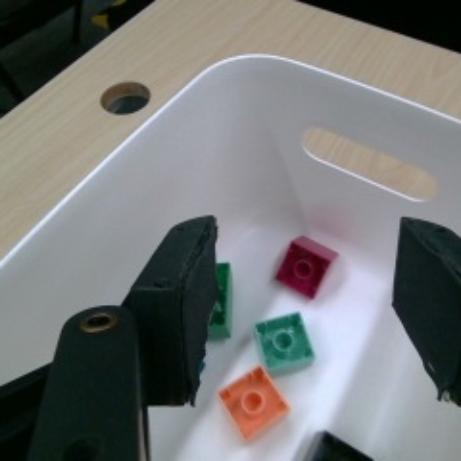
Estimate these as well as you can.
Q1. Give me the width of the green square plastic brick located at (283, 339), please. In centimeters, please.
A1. About 3.2 centimeters.

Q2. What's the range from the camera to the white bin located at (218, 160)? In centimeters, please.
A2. About 25.5 centimeters.

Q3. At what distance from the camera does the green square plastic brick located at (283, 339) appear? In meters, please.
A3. About 0.268 meters.

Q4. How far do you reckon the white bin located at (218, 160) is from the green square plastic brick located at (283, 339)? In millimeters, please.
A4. About 120 millimeters.

